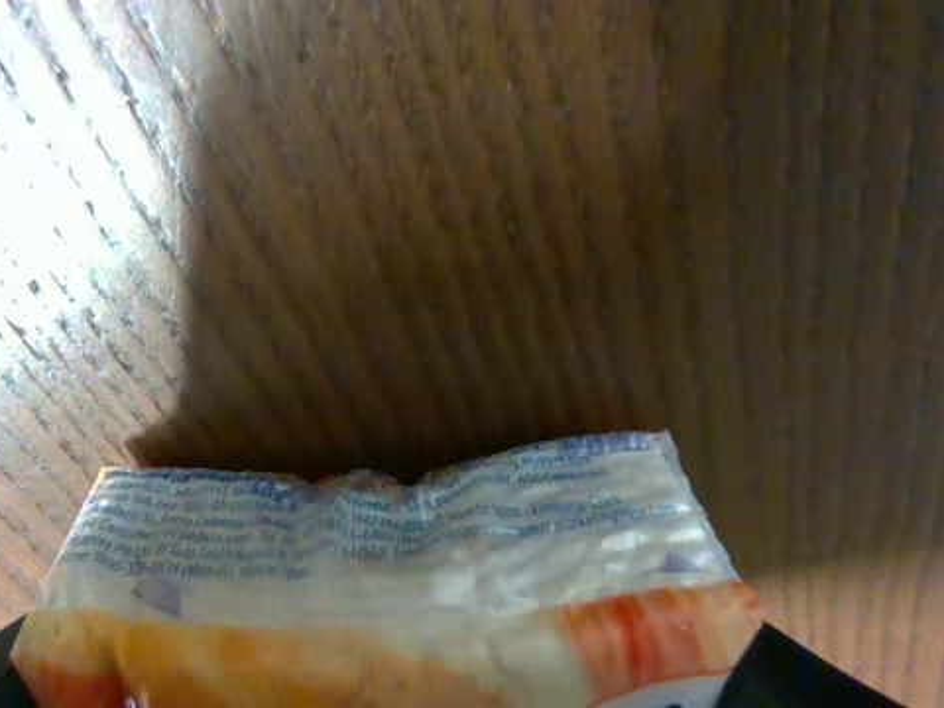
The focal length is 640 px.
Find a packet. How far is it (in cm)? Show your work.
Pixel: (520, 583)
Opposite edges: (50, 570), (734, 570)
Apparent size = 734 - 50 = 684 px
Real size ≈ 7.1 cm
Distance from the camera = focal length · real size / apparent size = 640 · 7.1 / 684 = 6.6 cm
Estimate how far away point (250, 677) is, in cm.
6.0
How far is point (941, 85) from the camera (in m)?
0.055
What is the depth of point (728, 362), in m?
0.073
